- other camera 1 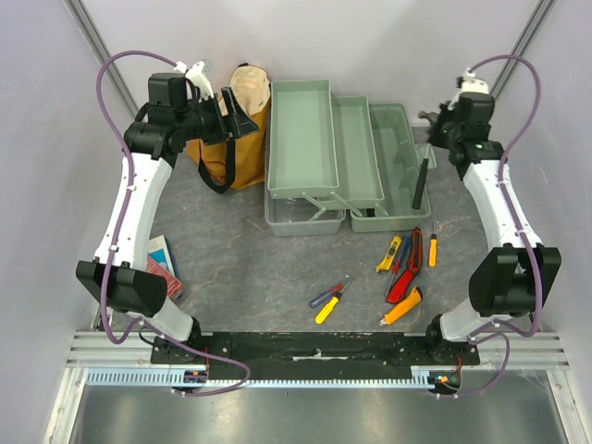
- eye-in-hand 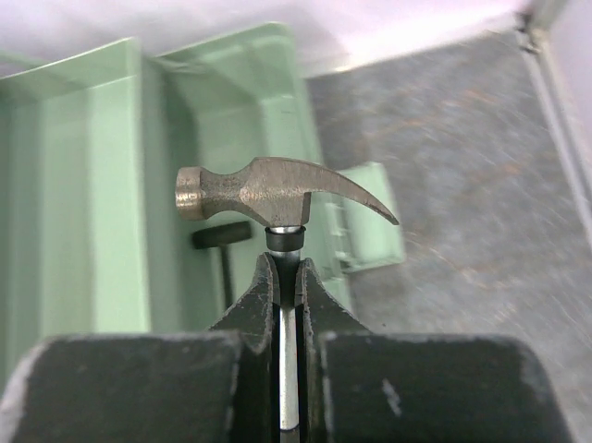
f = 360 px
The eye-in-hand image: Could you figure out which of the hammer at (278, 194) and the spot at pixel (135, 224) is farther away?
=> The spot at pixel (135, 224) is further.
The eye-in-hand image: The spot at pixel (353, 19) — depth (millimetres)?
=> Roughly 421 millimetres.
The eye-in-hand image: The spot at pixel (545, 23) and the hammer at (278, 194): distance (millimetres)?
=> That's roughly 483 millimetres.
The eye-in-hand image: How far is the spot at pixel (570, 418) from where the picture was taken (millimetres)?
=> About 333 millimetres from the camera.
